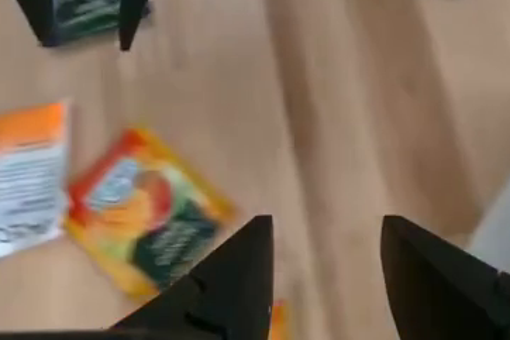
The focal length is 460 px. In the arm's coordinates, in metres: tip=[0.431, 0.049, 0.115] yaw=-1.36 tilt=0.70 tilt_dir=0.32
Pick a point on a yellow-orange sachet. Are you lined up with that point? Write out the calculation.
Yellow-orange sachet: at (142, 217)
Spot straight below the gripper: (336, 276)
Error right in the picture ≈ -0.098 m
Error up in the picture ≈ 0.029 m
Picture right, in the arm's axes = (cos(yaw), sin(yaw)) = (cos(-1.36), sin(-1.36)) = (0.209, -0.978)
Picture up, in the arm's axes = (-sin(yaw), cos(yaw)) = (0.978, 0.209)
Move = error right × picture right + error up × picture up = -0.098 × (0.209, -0.978) + 0.029 × (0.978, 0.209) = (0.008, 0.102) m
Target = tip + move = (0.431, 0.049) + (0.008, 0.102) = (0.439, 0.151) m
Distance to move = √(0.008² + 0.102²) = 0.102 m
Lined up (within 0.02 m)? 0.102 ≥ 0.02, so no
